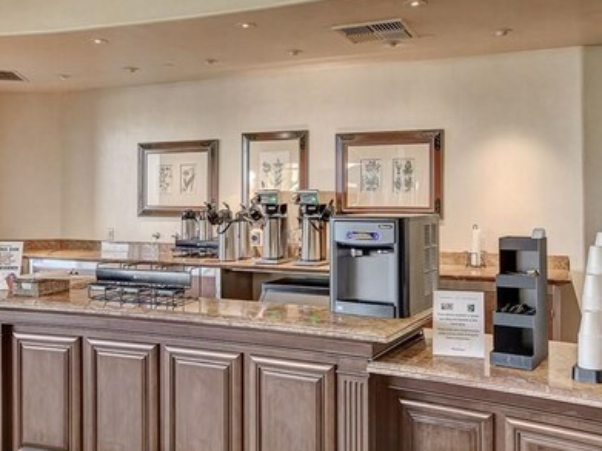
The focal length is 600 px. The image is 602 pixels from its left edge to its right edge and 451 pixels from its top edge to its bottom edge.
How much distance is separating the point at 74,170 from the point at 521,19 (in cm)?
472

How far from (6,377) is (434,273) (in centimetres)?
227

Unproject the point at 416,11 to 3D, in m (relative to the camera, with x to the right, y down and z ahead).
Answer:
(0.71, -1.32, 3.70)

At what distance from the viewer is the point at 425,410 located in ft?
8.24

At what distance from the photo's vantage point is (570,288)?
4712mm

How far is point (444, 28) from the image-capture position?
411cm

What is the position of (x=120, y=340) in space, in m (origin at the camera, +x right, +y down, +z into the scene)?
(-0.89, 0.57, 2.94)

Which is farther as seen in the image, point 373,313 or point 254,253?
point 254,253

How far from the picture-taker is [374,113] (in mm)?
5377

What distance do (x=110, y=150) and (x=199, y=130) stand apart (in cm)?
110

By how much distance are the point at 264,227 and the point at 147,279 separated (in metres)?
2.26

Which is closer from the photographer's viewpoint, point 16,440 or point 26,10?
point 16,440

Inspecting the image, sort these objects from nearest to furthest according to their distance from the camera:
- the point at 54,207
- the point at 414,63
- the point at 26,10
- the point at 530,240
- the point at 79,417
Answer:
the point at 530,240
the point at 79,417
the point at 26,10
the point at 414,63
the point at 54,207

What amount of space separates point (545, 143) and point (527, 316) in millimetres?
2951

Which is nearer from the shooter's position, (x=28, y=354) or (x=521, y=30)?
(x=28, y=354)

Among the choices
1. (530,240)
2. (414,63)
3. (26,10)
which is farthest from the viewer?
(414,63)

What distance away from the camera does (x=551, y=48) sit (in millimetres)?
4764

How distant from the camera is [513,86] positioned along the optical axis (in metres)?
4.94

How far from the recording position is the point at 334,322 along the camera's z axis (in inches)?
101

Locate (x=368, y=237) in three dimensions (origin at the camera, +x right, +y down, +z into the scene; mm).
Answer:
(296, 52, 2669)

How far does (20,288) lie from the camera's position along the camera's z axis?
3.14 m

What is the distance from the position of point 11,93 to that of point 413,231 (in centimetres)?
533

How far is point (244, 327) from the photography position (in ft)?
8.67
